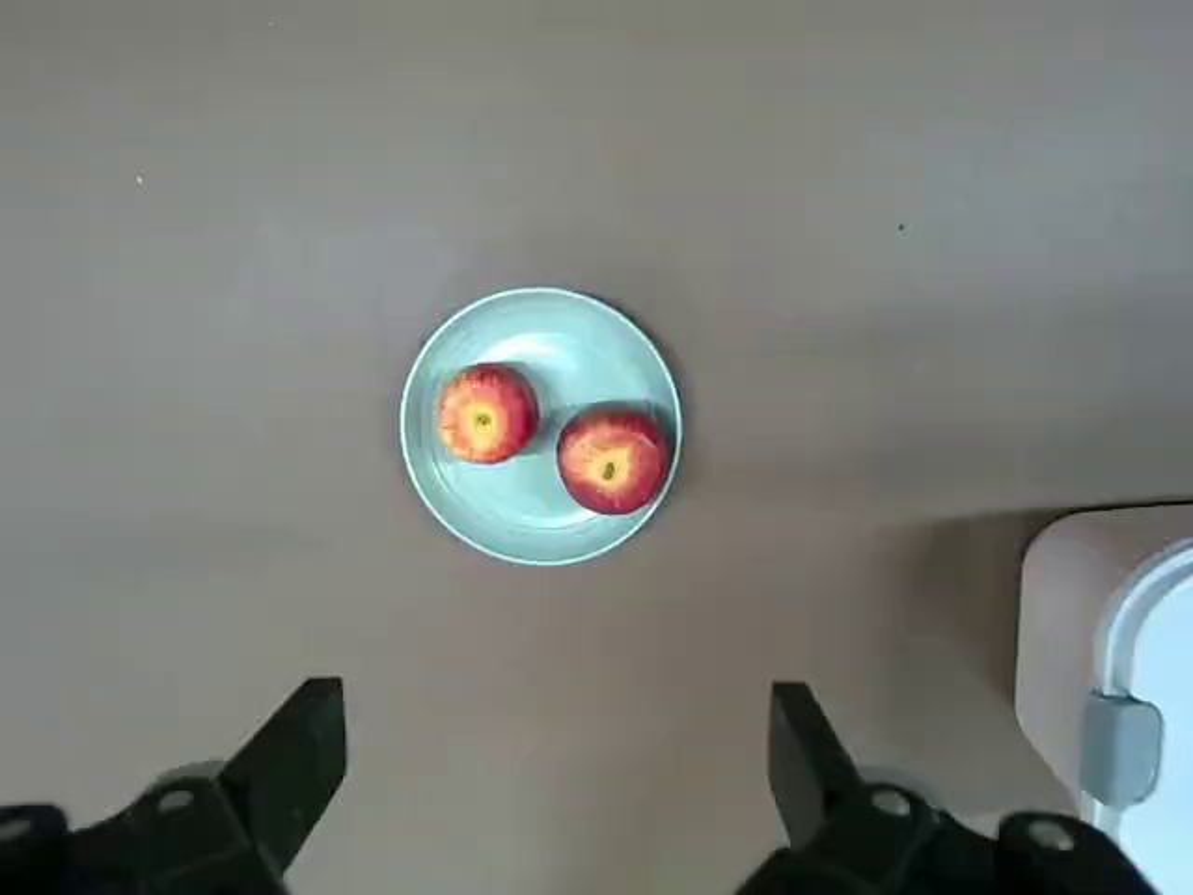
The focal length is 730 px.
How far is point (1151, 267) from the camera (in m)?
0.502
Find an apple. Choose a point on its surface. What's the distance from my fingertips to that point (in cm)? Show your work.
Where the fingertips would meet: pixel (561, 692), depth: about 15.6 cm
Apple: pixel (487, 401), depth: about 47.0 cm
Forward = object depth - fingertip depth = 47.0 - 15.6 = 31.4 cm
Right of the fingertips: about -6.5 cm
Down from the fingertips: about -8.7 cm
Distance = sqrt(forward^2 + right^2 + down^2) = sqrt(31.4^2 + (-6.5)^2 + (-8.7)^2) = 33.2 cm
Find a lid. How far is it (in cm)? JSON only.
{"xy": [1138, 737], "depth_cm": 39.1}
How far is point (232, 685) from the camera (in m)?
0.591
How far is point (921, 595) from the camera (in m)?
0.555
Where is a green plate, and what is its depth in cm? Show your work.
Pixel: (582, 355)
Opposite edges: (399, 426), (681, 426)
Size in pixels = 681 - 399 = 282 px
Real size: about 20.2 cm
Distance from the camera = focal length * real size / size in pixels = 730 * 20.2 / 282 = 52.3 cm
